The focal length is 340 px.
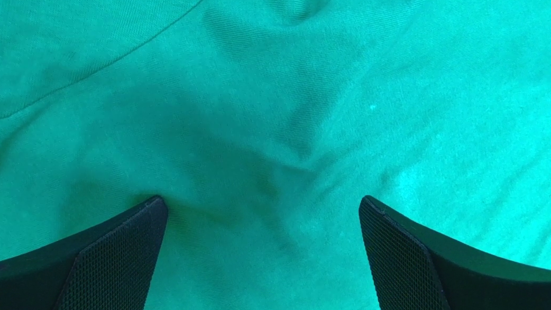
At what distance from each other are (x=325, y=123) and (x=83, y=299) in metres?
0.12

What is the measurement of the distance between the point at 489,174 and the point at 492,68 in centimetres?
6.1

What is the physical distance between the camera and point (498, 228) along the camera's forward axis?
0.21 meters

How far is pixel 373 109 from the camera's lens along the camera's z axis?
0.563 feet

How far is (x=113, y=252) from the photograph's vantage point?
0.10m

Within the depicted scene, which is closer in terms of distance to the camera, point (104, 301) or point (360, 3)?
point (104, 301)

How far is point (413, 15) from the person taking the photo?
0.17 metres

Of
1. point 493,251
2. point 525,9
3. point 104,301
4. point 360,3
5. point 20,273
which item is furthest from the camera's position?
point 493,251

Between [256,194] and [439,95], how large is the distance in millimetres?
109

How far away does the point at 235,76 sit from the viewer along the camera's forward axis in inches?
5.96

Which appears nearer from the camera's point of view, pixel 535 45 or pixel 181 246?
pixel 181 246

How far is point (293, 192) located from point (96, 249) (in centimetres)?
9.6

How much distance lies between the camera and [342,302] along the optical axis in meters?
0.19

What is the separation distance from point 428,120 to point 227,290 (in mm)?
137

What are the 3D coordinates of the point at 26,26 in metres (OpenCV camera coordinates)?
(-0.093, -0.048, 0.128)

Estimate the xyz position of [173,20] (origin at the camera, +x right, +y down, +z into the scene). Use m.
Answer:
(-0.042, -0.055, 0.141)

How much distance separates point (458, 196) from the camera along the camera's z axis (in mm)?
199

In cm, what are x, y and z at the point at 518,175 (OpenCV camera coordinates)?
(14.9, 1.3, 20.9)

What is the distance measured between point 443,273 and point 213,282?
0.12 metres

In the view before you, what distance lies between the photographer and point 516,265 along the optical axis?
0.07 meters

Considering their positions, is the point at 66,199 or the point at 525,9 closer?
the point at 66,199

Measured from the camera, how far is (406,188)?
0.19m

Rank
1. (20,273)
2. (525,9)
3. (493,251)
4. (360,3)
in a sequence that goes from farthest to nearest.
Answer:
(493,251) → (525,9) → (360,3) → (20,273)
